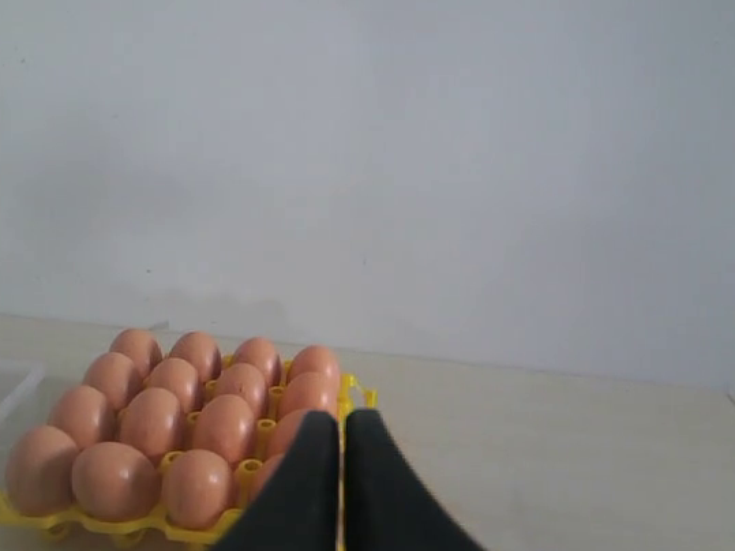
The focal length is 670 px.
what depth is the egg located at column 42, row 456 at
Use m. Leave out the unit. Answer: 0.399
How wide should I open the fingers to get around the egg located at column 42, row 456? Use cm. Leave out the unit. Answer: 3.7
